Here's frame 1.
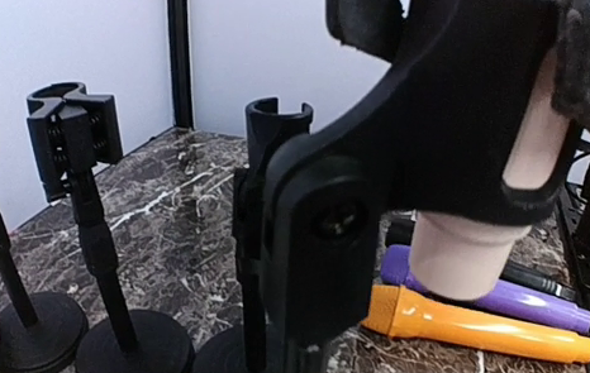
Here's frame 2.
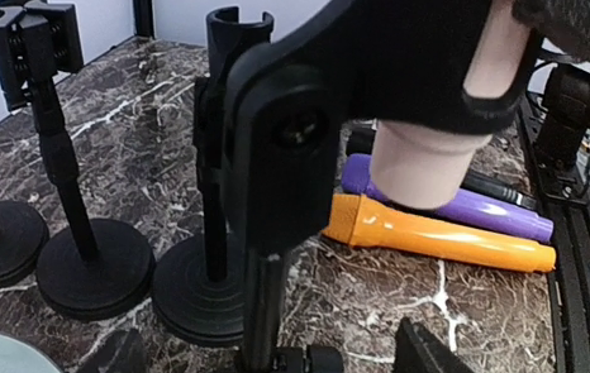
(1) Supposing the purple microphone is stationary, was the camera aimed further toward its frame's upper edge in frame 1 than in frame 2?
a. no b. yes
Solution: b
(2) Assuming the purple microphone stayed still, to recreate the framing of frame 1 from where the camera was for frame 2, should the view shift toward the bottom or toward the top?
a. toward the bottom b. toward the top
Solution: b
